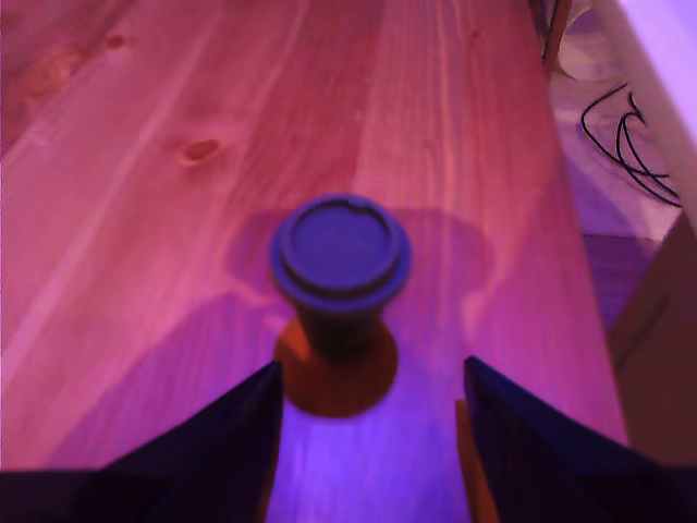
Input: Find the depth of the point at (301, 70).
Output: 9.6 inches
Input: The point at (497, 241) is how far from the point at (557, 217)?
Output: 1.1 inches
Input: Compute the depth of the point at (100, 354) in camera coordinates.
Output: 5.7 inches
